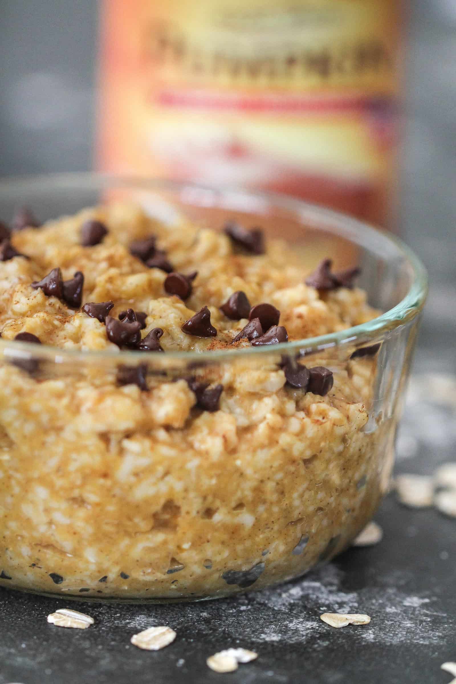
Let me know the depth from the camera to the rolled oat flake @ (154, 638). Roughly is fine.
29 centimeters
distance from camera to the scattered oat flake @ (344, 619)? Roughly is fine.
30 centimeters
